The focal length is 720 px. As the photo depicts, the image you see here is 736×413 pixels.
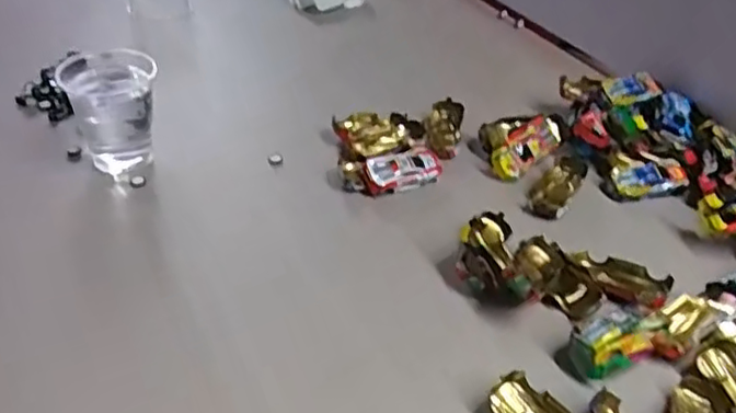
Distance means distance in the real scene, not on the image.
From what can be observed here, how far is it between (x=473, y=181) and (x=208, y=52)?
1.028ft

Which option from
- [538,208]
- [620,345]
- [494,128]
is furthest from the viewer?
[494,128]

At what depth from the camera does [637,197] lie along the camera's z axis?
539 mm

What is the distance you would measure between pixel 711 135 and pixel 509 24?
273 millimetres

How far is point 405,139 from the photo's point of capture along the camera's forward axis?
56.8cm

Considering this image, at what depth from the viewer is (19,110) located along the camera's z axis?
0.602 m

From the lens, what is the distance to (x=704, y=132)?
1.833 feet

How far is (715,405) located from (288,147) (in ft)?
1.146

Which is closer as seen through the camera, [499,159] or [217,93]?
[499,159]

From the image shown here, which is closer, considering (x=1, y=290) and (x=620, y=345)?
(x=620, y=345)

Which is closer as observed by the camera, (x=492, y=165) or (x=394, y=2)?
(x=492, y=165)

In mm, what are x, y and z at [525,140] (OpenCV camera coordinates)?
(120, -50, 551)

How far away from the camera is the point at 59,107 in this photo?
59.6 centimetres

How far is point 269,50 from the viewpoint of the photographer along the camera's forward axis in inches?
27.75

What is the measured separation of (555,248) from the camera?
18.45 inches

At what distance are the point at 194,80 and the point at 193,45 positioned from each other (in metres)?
0.047

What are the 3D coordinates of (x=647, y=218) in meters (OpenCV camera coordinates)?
(0.205, 0.009, 0.526)

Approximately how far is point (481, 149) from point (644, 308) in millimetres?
198

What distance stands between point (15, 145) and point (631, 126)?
0.493 meters

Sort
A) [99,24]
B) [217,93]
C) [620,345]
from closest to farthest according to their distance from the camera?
[620,345], [217,93], [99,24]

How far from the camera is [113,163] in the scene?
0.547 m

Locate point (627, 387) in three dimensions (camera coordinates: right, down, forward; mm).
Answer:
(145, 101, 403)

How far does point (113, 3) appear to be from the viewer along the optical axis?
754 mm
